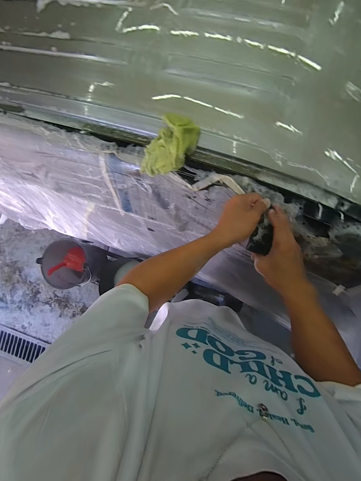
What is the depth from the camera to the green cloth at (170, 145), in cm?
50.2
